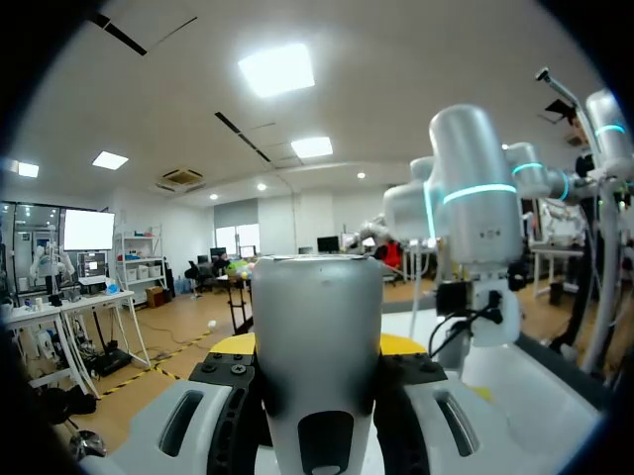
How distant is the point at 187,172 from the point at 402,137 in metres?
3.888

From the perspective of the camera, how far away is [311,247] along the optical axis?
4886mm

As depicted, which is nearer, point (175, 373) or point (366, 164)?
point (175, 373)

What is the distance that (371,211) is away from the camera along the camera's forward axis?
4.894 m

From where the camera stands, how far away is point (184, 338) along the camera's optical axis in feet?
6.470

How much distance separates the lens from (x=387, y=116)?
2.325 m

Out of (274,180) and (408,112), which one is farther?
(274,180)

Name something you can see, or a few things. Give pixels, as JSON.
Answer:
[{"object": "probe", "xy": [317, 298]}]

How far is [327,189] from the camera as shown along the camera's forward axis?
5.067m

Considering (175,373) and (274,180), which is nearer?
(175,373)

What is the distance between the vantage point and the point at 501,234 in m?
0.153

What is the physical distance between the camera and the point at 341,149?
339.9cm

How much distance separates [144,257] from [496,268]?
502.9cm

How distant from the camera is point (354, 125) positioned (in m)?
2.586

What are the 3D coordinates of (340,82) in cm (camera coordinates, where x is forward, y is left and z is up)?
(167.6, -18.9, 166.4)

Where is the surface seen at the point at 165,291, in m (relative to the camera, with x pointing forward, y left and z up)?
(3.498, 3.324, -1.000)

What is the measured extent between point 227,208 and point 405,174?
186.06 inches

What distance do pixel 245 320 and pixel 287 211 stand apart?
3.427 meters
